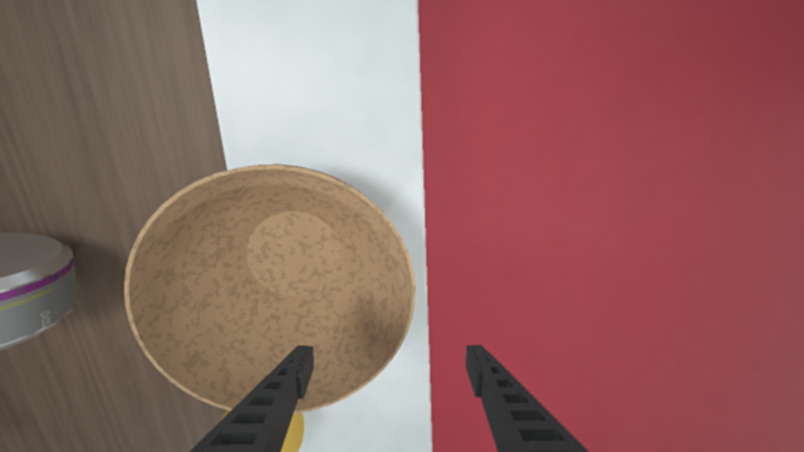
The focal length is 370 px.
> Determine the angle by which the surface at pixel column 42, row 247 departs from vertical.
about 0°
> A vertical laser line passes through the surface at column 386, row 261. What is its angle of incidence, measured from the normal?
about 61°
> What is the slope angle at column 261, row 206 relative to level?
about 47°
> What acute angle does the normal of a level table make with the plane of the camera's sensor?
about 70°
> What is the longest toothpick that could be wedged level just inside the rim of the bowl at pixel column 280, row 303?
about 5.2 inches
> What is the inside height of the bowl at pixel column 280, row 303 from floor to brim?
about 2.6 inches
